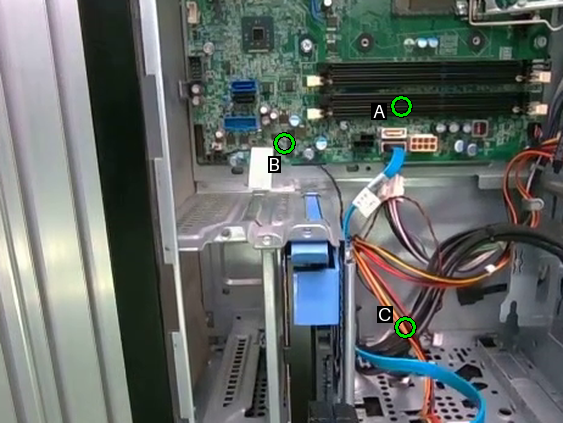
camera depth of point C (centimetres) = 31
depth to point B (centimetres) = 34
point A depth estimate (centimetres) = 33
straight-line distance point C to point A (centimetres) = 15
